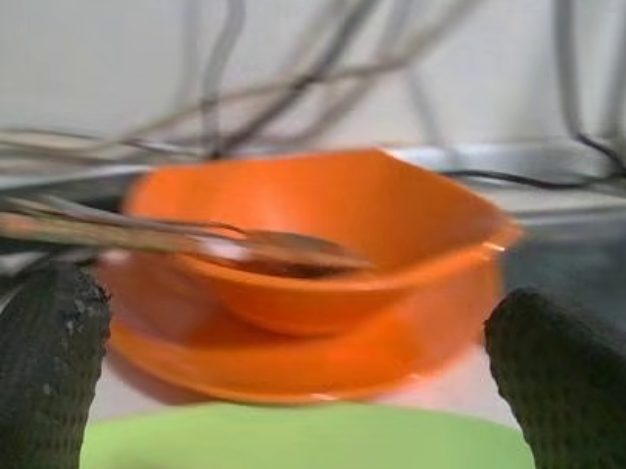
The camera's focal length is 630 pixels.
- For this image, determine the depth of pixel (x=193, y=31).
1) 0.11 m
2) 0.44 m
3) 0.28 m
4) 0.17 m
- 2
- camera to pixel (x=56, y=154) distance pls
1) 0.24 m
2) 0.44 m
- 2
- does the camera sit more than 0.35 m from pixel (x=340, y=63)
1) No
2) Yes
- 2
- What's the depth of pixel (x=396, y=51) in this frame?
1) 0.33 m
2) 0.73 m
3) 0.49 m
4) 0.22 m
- 3
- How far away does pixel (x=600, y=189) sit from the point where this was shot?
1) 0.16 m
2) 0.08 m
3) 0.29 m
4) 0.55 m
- 4
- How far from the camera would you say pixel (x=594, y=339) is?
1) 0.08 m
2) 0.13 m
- 1
